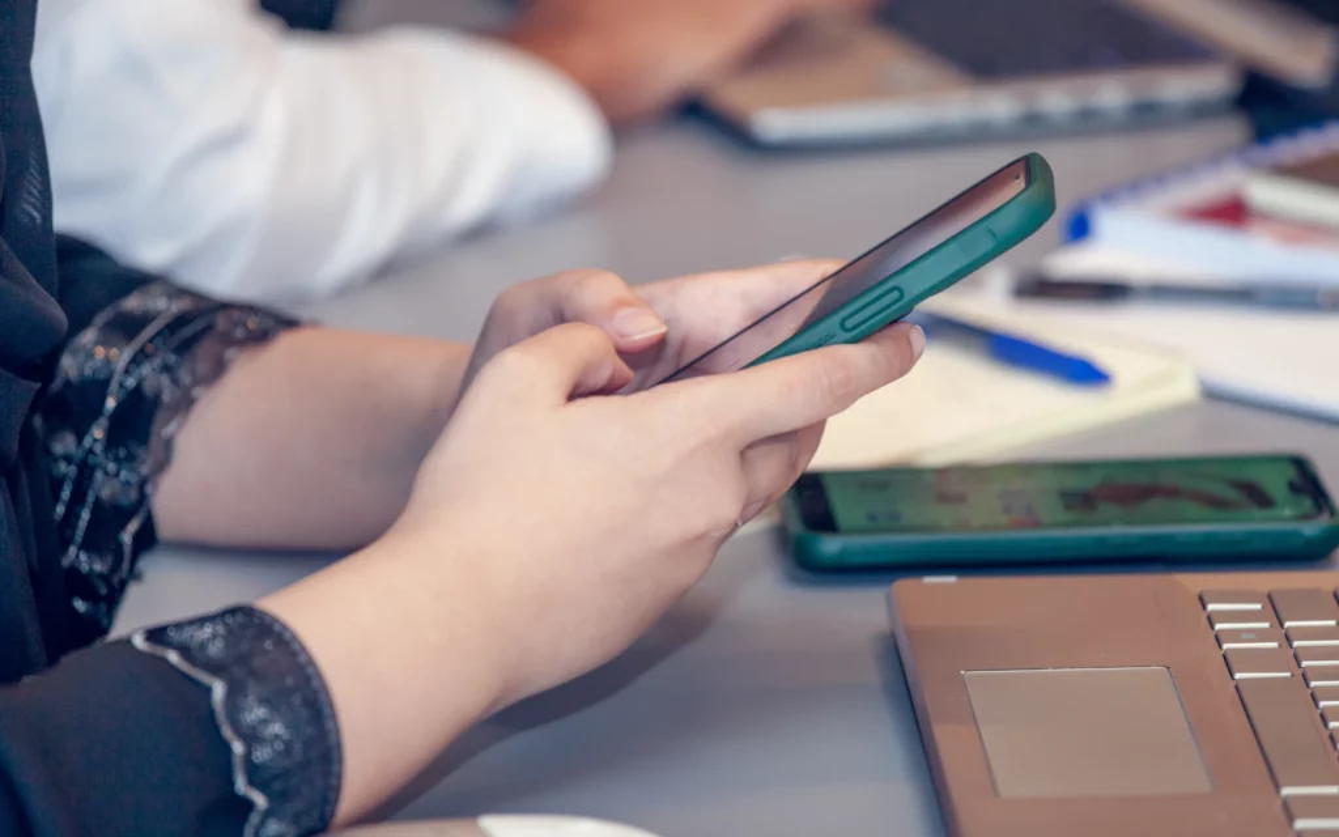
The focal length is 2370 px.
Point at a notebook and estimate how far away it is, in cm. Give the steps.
Position in the image: (998, 396)
Edge pixels: (824, 437), (1185, 361)
Size in the image = √((1185 − 824)² + (437 − 361)²) = 369 px
True size ≈ 13.1 cm
Distance = focal length × true size ÷ size in the image = 2370 × 13.1 ÷ 369 = 84.1 cm
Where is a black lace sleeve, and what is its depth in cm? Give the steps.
Position in the image: (130, 427)
Edge pixels: (76, 637), (181, 289)
Size in the image = √((181 − 76)² + (637 − 289)²) = 363 px
True size ≈ 12.0 cm
Distance = focal length × true size ÷ size in the image = 2370 × 12.0 ÷ 363 = 78.3 cm
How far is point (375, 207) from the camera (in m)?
1.01
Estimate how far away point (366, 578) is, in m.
0.63
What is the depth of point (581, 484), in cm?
64.4
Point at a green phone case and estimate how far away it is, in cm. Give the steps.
Position in the image: (932, 268)
Edge pixels: (749, 365), (1053, 190)
Size in the image = √((1053 − 749)² + (365 − 190)²) = 351 px
True size ≈ 9.3 cm
Distance = focal length × true size ÷ size in the image = 2370 × 9.3 ÷ 351 = 62.8 cm
